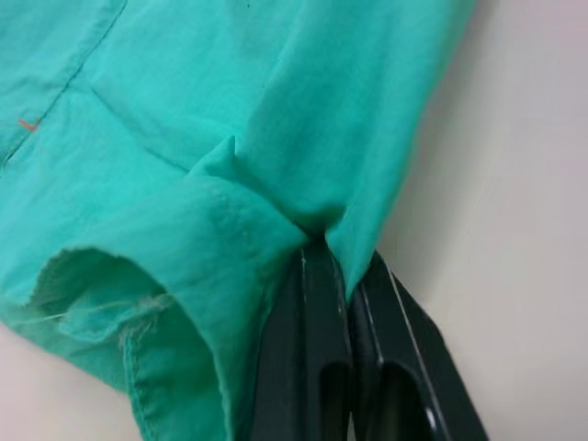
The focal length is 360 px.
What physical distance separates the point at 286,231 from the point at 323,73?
0.038m

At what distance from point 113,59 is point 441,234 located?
0.470 feet

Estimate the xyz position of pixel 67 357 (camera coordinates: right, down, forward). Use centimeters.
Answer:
(-6.6, 4.1, 10.5)

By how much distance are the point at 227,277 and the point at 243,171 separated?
2.9 cm

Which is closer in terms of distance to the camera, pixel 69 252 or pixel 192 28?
pixel 69 252

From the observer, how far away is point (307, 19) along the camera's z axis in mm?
83

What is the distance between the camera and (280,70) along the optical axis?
0.276 feet

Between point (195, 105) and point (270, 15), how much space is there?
3.7cm

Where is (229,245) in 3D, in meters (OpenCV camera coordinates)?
(-0.013, 0.005, 0.072)

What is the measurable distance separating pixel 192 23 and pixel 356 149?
87 mm

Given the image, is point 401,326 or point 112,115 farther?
point 112,115

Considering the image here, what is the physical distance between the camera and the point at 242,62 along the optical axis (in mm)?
113

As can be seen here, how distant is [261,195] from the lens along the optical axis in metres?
0.086

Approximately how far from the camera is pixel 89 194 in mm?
124

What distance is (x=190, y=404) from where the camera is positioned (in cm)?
7.7

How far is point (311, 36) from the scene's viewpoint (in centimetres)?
8.3

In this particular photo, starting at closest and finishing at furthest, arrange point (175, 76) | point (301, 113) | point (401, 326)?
1. point (401, 326)
2. point (301, 113)
3. point (175, 76)

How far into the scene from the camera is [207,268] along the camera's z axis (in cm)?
6.7

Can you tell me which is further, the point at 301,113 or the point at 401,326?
the point at 301,113

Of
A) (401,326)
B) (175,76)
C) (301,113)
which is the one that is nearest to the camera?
(401,326)

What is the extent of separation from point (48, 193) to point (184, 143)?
0.208 feet

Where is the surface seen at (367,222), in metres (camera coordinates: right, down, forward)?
(0.015, 0.001, 0.073)

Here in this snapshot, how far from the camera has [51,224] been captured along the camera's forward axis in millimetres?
124
